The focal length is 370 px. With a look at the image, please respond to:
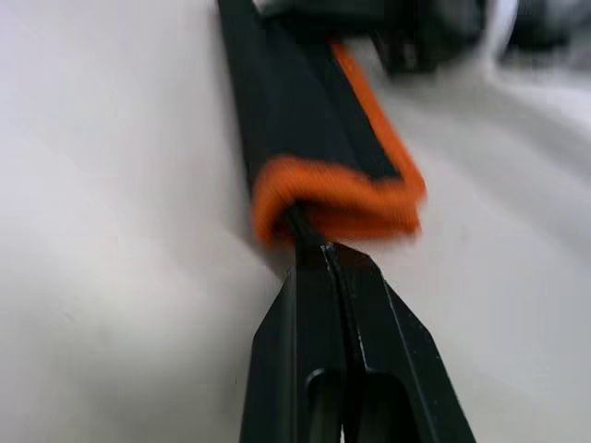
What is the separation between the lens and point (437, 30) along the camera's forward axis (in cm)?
17.3

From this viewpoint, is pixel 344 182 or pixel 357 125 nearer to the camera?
pixel 344 182

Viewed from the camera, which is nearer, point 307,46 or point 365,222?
point 365,222

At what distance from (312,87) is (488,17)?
0.090 metres

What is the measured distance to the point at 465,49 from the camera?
0.176 metres

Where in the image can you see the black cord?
(301, 221)

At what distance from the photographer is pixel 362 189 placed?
0.115 meters

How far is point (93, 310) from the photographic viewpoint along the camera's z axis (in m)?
0.105

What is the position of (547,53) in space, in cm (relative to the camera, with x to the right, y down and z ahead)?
(13.0, -8.6, 18.6)

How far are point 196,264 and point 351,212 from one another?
0.055 metres

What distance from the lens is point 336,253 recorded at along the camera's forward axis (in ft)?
0.272

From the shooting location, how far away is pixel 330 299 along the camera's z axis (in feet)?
0.216

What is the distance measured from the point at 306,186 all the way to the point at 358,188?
1.8cm

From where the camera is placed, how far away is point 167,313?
0.359 feet

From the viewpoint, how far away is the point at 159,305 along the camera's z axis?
0.110 meters

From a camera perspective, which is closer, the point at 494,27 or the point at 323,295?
the point at 323,295

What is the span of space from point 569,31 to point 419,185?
0.126 meters

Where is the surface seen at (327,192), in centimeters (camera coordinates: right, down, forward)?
(0.9, -0.8, 10.9)
